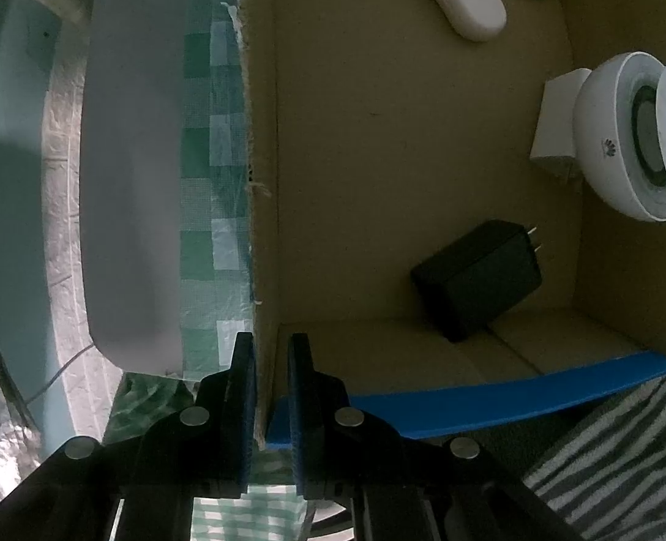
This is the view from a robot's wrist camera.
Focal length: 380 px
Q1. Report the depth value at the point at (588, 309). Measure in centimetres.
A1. 21.0 cm

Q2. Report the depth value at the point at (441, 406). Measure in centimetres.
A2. 13.7 cm

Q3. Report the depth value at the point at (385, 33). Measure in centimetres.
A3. 17.4 cm

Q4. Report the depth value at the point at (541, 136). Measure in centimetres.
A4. 19.2 cm

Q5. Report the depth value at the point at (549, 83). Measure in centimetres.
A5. 18.5 cm

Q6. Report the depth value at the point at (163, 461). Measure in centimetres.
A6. 6.1 cm

